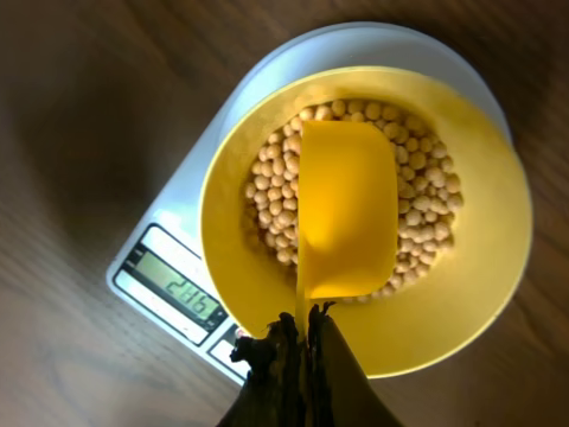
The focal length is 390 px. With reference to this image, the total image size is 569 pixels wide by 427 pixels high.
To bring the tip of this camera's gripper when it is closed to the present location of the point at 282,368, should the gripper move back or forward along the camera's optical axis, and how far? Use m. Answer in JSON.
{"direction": "back", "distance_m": 0.022}

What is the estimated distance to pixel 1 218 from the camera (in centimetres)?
24.7

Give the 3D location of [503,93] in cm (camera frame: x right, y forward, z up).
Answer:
(11.4, 19.7, 6.3)

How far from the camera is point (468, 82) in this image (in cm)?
16.3

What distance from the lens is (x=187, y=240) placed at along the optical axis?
214 millimetres

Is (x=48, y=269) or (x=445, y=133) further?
(x=48, y=269)

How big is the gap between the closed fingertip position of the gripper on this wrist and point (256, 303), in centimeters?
7.2

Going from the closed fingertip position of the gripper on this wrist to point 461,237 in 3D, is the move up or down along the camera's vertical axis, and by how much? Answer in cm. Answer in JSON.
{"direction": "up", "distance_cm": 2.4}

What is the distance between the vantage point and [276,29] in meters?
0.20

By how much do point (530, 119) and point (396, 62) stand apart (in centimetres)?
9.1

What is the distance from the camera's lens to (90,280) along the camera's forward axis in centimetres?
25.3

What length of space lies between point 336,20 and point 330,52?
42 millimetres

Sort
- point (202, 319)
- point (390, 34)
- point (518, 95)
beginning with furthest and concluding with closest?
point (202, 319)
point (518, 95)
point (390, 34)

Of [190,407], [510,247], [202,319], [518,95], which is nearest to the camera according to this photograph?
[510,247]

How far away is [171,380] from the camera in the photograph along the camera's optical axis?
27.0 centimetres

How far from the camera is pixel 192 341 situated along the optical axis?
0.24m

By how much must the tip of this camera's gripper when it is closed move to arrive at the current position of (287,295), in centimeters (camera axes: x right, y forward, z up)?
(0.0, 8.2, -0.3)

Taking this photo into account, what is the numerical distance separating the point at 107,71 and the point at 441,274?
0.20 m

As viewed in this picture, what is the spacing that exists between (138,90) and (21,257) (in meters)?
0.14

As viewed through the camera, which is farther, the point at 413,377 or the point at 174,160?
the point at 413,377

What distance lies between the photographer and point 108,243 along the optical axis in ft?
0.80

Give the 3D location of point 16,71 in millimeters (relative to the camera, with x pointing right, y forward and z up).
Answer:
(-153, 219, 81)

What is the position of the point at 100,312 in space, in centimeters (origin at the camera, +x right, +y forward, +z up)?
(-12.4, 26.0, -6.7)

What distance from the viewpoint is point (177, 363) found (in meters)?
0.27

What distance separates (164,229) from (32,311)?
0.13m

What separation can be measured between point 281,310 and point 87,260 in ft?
0.49

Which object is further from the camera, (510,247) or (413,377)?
(413,377)
